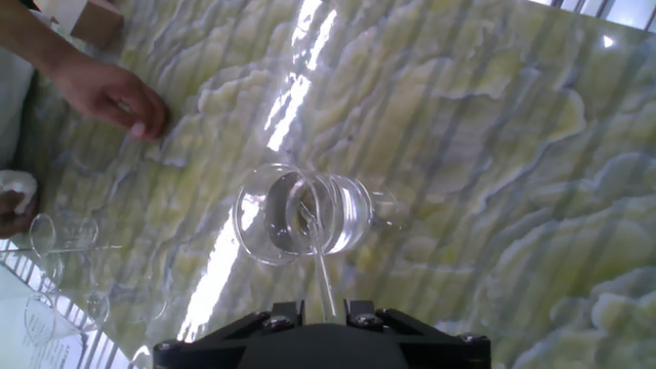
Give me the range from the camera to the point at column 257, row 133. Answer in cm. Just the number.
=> 57.7
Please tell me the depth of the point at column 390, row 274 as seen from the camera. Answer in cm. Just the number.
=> 48.7
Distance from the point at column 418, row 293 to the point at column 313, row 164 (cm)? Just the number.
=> 18.5
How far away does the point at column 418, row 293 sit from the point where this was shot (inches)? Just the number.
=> 18.6
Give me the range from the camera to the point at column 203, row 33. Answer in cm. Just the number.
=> 62.6
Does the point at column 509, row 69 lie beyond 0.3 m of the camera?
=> Yep
